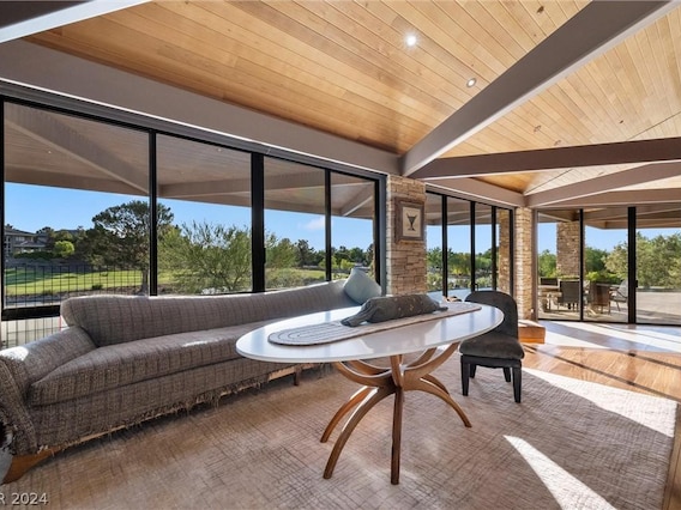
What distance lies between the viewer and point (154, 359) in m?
2.45

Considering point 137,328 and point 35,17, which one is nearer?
point 35,17

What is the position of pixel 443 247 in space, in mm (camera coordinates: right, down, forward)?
(1816, -139, 6018)

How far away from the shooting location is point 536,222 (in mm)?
7535

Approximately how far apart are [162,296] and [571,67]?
12.3 feet

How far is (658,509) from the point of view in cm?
157

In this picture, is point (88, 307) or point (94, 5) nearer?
point (94, 5)

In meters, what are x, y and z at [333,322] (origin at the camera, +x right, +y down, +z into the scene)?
(-0.04, 0.44, 2.26)

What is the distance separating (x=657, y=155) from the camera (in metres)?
3.72

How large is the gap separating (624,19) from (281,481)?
322 cm

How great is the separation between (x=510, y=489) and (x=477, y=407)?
973mm

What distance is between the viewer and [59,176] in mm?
2859

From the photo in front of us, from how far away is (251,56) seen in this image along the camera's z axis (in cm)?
297

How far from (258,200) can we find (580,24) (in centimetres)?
317

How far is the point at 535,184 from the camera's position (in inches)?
262

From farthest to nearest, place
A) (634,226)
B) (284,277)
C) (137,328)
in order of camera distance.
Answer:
1. (634,226)
2. (284,277)
3. (137,328)

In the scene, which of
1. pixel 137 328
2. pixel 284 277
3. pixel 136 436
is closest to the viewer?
pixel 136 436

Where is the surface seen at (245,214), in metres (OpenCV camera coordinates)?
(-1.04, -0.44, 3.87)

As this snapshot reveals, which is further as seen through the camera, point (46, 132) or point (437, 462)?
point (46, 132)

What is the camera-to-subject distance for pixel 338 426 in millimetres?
2447

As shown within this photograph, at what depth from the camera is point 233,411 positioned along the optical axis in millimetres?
2755

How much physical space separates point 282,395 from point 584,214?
24.0ft

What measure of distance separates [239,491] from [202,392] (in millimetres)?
1004
